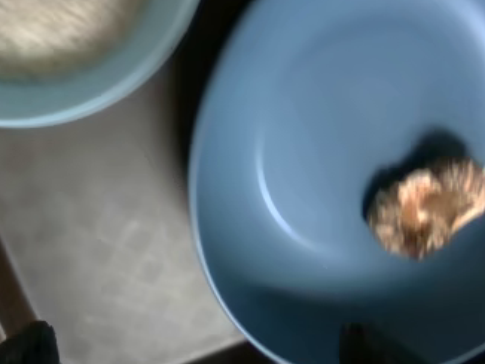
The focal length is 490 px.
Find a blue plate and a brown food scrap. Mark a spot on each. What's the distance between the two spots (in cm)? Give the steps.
Blue plate: at (420, 72), depth ≈ 23.0 cm
Brown food scrap: at (433, 205), depth ≈ 23.0 cm
Offset across the image ≈ 6.4 cm
Depth offset = 23.0 - 23.0 = 0.0 cm
Straight-line distance = sqrt(offset across the image^2 + depth offset^2) = sqrt(6.4^2 + 0.0^2) = 6.4 cm
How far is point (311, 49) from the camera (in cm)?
21.2
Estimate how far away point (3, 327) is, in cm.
20.6
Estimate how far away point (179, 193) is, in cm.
22.0
